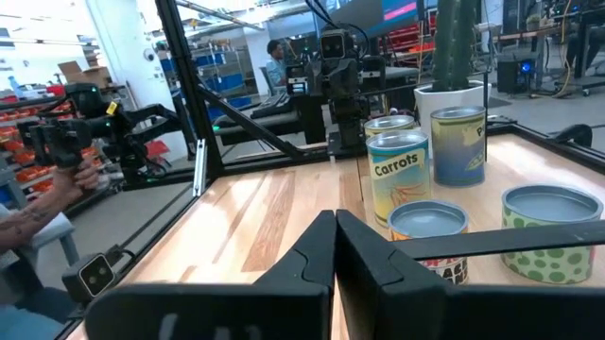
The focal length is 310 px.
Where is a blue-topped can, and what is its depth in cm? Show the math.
Position in the image: (457, 122)
Endpoints: (458, 107), (458, 186)
Size in pixels = 186 − 107 = 79 px
Actual size ≈ 11.1 cm
Distance from the camera = focal length × actual size / size in pixels = 310 × 11.1 / 79 = 43.6 cm
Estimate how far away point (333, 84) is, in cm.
52.3
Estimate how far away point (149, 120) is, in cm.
89.9
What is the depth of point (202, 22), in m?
4.415
